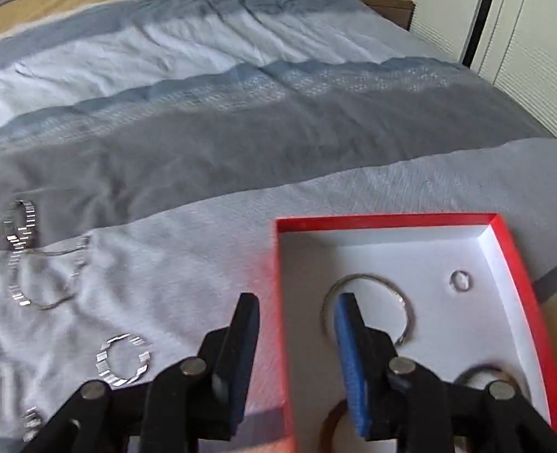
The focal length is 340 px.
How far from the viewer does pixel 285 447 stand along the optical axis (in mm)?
182

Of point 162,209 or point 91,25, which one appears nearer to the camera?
point 162,209

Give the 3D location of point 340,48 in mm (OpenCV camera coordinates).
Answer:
(112, -331, 558)

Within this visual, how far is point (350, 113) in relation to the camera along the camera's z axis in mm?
392

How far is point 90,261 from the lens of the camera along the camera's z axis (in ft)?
0.846

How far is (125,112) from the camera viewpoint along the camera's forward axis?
1.276ft

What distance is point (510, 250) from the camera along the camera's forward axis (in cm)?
23.9

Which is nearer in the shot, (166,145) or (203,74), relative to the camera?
(166,145)

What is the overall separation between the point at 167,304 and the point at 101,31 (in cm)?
72.0

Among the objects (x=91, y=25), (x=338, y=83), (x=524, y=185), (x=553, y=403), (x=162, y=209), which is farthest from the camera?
(x=91, y=25)

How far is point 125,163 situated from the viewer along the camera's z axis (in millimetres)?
329

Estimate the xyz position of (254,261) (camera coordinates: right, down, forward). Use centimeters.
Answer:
(-1.9, 2.8, 26.4)

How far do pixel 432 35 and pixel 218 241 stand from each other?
1.588 metres

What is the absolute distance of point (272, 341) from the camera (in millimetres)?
227

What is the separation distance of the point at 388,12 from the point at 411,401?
1.738m

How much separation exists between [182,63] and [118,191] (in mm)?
289

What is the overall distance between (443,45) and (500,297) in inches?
57.68

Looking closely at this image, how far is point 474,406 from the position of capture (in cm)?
6.1

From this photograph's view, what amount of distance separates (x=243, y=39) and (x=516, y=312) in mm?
588

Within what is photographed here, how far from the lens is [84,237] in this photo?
0.271 meters

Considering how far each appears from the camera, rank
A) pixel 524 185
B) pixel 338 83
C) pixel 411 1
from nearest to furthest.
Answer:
pixel 524 185 → pixel 338 83 → pixel 411 1

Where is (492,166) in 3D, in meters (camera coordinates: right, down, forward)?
(0.261, -0.072, 0.347)
